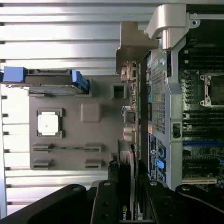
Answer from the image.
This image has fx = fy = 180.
### Compute the depth of the spot at x=218, y=92 in camera coordinates. In mm, please. Just the number.
390

### The spot at x=212, y=42 — depth (mm)? Just the number.
367

### Range to the gpu at x=126, y=154 (mm)? Just the number.
142

